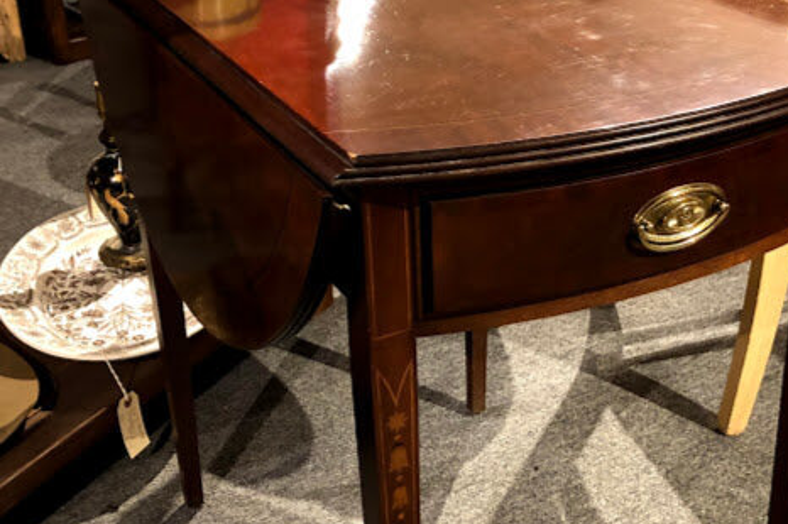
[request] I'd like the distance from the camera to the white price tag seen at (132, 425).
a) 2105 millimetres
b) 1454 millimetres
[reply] a
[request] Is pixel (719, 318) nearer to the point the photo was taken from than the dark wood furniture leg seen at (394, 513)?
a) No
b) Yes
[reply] a
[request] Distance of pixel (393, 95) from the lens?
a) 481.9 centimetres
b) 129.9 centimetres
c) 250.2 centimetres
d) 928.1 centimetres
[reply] b
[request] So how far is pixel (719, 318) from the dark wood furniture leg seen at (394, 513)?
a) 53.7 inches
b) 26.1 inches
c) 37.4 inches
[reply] a
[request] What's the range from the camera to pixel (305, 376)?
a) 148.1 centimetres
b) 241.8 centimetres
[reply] b
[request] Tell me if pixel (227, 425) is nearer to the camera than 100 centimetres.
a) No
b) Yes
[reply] a
